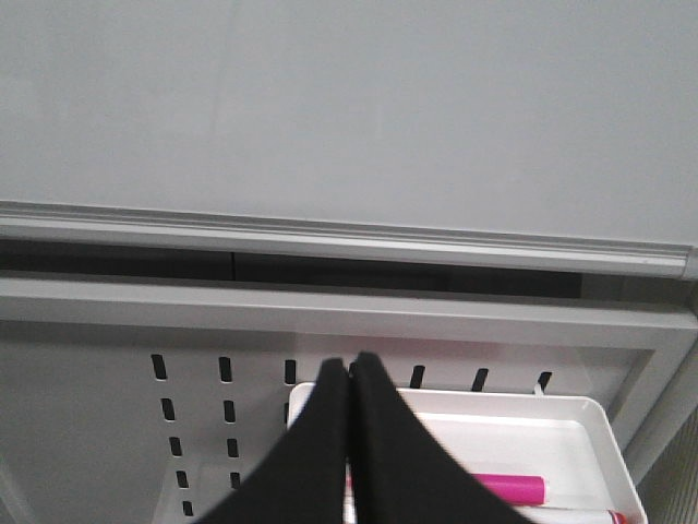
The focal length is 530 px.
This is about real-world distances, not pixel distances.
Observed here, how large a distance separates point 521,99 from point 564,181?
50 millimetres

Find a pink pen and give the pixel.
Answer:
(502, 487)

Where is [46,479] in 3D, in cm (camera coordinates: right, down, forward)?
(-23.2, 17.3, 40.6)

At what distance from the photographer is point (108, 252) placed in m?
0.278

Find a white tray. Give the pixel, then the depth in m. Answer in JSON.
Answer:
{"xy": [567, 438], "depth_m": 0.348}

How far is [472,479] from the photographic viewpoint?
2.75 inches

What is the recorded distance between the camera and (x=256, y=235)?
0.259 metres

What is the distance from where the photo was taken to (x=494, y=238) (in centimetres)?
26.6

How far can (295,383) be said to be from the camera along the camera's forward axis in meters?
0.345

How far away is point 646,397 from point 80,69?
0.365 meters

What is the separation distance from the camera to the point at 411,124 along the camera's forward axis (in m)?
0.236

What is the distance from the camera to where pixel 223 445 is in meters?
0.383

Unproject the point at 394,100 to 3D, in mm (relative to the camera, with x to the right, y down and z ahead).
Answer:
(17, -64, 229)

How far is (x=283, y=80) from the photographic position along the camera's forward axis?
22.2cm

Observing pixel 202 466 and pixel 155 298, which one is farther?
pixel 202 466

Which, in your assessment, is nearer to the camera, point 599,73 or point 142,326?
point 599,73

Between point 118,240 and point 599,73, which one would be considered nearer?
point 599,73

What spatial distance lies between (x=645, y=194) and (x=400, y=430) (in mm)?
233

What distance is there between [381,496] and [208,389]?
0.988ft
